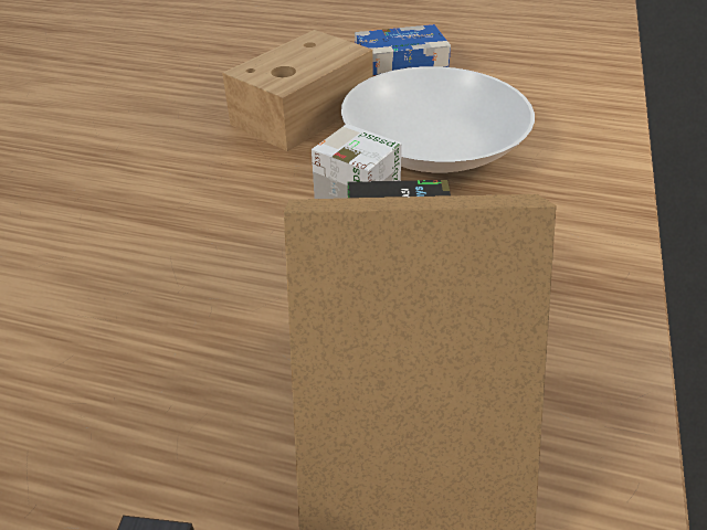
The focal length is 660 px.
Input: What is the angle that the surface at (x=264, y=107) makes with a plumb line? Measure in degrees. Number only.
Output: 0
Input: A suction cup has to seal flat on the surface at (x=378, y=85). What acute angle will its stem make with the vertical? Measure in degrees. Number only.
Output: 56
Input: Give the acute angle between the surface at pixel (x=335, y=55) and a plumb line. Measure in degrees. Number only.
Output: 90
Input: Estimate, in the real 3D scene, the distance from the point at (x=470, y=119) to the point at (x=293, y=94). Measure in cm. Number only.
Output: 16.7
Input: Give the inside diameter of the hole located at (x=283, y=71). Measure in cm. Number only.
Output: 2.3
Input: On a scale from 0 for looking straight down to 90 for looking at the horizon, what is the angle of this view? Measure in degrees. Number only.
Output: 48
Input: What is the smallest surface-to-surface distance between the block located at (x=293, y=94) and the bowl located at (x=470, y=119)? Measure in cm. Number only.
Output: 1.4
